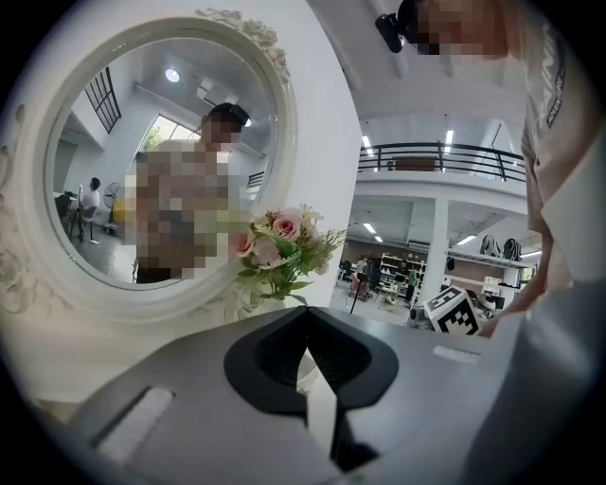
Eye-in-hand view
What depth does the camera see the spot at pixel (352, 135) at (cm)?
It's roughly 77 cm from the lens.
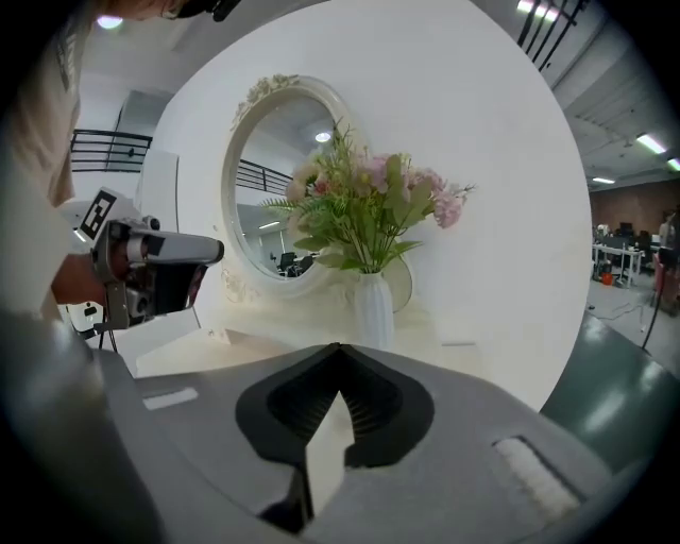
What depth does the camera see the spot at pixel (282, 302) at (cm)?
It's roughly 45 cm from the lens.
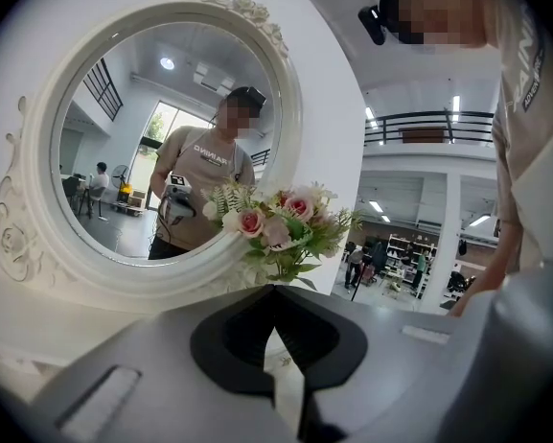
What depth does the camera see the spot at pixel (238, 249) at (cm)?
It's roughly 27 cm from the lens.
